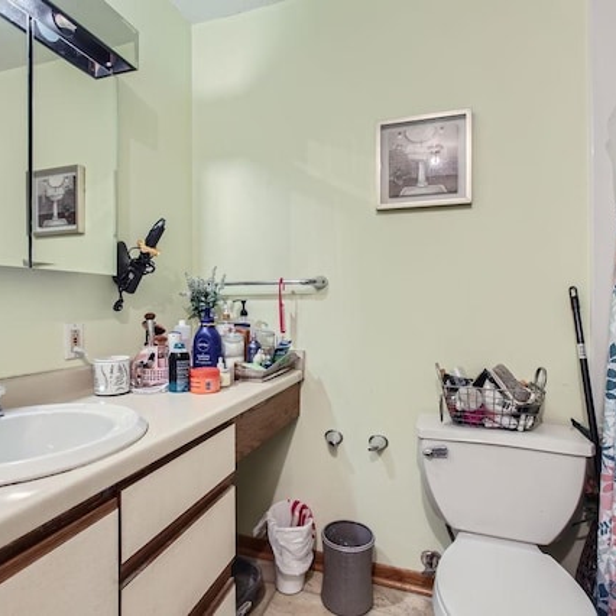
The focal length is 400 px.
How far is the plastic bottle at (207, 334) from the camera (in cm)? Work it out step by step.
Opposite edges: (207, 308), (207, 367)
Real size: about 20.2 cm
Size in pixels = 367 - 308 = 59 px
Depth = focal length * real size / size in pixels = 400 * 20.2 / 59 = 136.9 cm
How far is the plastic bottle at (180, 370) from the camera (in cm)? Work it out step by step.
Opposite edges: (179, 341), (179, 392)
Real size: about 16.2 cm
Size in pixels = 392 - 341 = 51 px
Depth = focal length * real size / size in pixels = 400 * 16.2 / 51 = 127.1 cm
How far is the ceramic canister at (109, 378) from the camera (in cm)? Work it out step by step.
Opposite edges: (111, 356), (111, 396)
Real size: about 12.1 cm
Size in pixels = 396 - 356 = 40 px
Depth = focal length * real size / size in pixels = 400 * 12.1 / 40 = 121.0 cm
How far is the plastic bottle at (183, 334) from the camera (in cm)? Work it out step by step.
Opposite edges: (178, 320), (190, 348)
Real size: about 10.3 cm
Size in pixels = sqrt((190 - 178)^2 + (348 - 320)^2) = 30 px
Depth = focal length * real size / size in pixels = 400 * 10.3 / 30 = 137.3 cm
